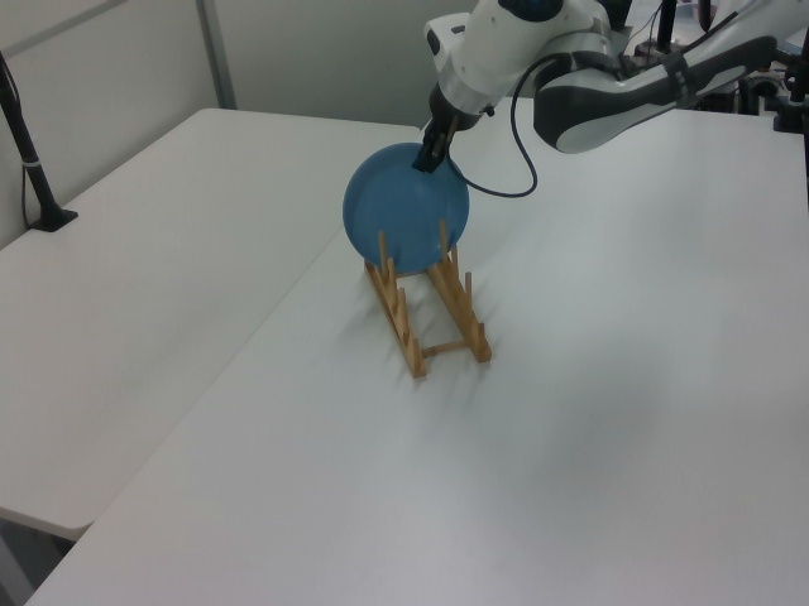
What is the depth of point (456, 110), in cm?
99.1
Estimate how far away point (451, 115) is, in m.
0.994
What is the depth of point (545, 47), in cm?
88.5
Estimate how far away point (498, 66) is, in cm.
87.3
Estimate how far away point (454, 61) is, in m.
0.920
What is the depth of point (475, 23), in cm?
85.9
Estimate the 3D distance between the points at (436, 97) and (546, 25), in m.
0.208
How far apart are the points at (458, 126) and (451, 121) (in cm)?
1.3
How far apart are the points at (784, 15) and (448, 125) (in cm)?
40.5
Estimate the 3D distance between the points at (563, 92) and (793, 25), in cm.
24.2
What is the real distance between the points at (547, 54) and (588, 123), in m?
0.097
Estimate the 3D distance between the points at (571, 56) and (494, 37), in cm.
9.3
